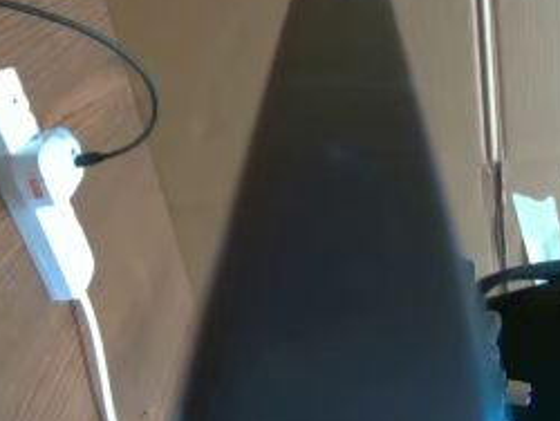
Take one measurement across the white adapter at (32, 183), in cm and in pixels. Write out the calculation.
Physical size ≈ 6.2 cm
Opposite edges: (5, 197), (75, 163)
Size in the image = sqrt((75 - 5)^2 + (197 - 163)^2) = 78 px
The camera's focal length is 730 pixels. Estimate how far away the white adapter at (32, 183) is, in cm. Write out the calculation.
Distance from the camera = focal length * physical size / size in the image = 730 * 6.2 / 78 = 58.0 cm
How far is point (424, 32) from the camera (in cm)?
86.2
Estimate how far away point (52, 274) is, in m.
0.630
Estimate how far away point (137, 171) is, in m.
0.894
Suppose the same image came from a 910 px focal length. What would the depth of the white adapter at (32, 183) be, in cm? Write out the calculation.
Distance from the camera = focal length * physical size / size in the image = 910 * 6.2 / 78 = 72.3 cm
